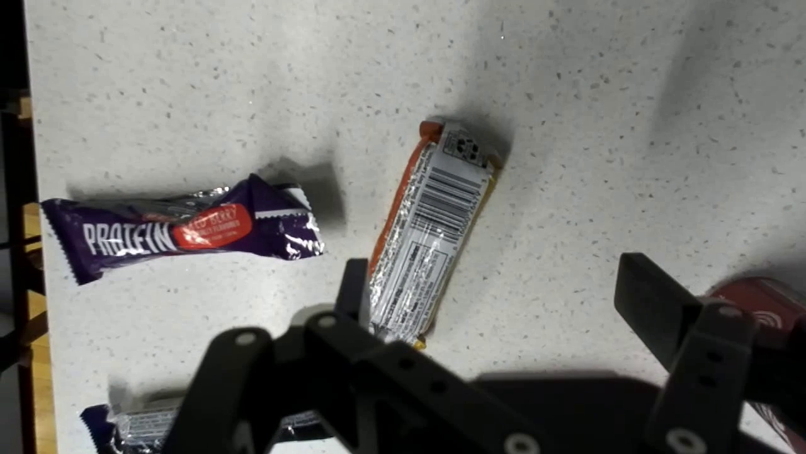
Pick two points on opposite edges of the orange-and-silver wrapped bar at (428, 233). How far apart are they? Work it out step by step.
Real span ≈ 3.9 cm
Edge pixels: (387, 218), (462, 246)
Apparent span = sqrt((462 - 387)^2 + (246 - 218)^2) = 80 px
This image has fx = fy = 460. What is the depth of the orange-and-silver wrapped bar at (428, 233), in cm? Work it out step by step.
Distance from the camera = focal length * real span / apparent span = 460 * 3.9 / 80 = 22.4 cm
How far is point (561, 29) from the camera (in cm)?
21.6
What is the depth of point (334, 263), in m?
0.259
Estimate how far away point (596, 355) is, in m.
0.269
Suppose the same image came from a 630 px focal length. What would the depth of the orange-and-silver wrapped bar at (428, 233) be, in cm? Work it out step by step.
Distance from the camera = focal length * real span / apparent span = 630 * 3.9 / 80 = 30.7 cm
